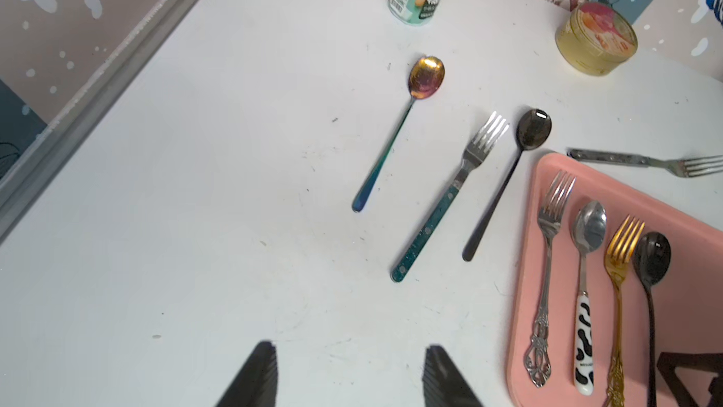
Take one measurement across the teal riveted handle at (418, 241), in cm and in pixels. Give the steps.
Physical size ≈ 13.5 cm
Edge pixels: (393, 281), (463, 174)
Size in pixels = sqrt((463 - 393)^2 + (281 - 174)^2) = 128 px
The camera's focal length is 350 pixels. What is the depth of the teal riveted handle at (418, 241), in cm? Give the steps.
Distance = focal length * physical size / size in pixels = 350 * 13.5 / 128 = 36.9 cm
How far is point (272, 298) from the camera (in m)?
0.300
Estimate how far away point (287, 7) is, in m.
0.441
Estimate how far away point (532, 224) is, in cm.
37.9
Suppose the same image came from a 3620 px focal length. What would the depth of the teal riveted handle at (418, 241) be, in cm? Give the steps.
Distance = focal length * physical size / size in pixels = 3620 * 13.5 / 128 = 381.8 cm
